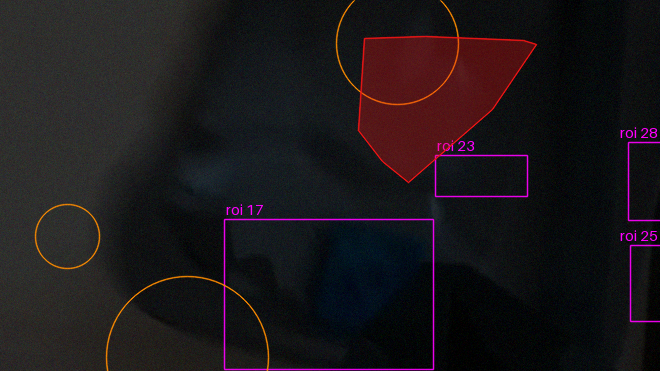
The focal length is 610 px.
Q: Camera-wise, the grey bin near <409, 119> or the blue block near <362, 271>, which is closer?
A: blue block
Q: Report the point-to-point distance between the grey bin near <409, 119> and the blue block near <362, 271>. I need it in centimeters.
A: 7.1
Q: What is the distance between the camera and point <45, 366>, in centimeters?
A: 21.5
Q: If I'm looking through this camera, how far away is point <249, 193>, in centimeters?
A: 23.3
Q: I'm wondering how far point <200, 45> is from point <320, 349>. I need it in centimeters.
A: 12.4
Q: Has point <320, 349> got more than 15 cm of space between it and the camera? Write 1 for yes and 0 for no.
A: 1
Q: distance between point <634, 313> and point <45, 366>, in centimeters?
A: 23.0
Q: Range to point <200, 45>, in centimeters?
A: 23.7
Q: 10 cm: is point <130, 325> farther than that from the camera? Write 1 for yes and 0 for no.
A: 1
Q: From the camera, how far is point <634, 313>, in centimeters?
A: 25.0
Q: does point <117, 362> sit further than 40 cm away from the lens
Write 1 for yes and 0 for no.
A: 0
